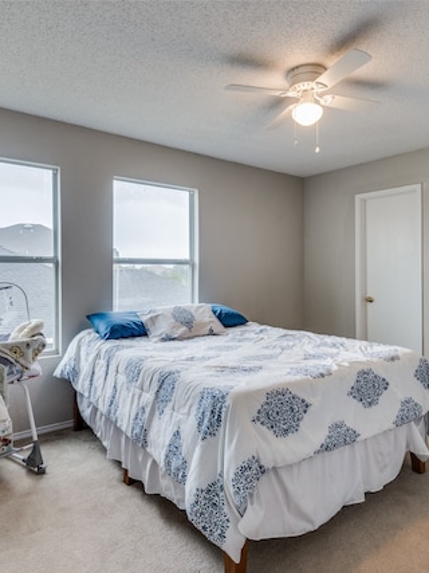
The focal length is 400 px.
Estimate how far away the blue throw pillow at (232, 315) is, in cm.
370.3
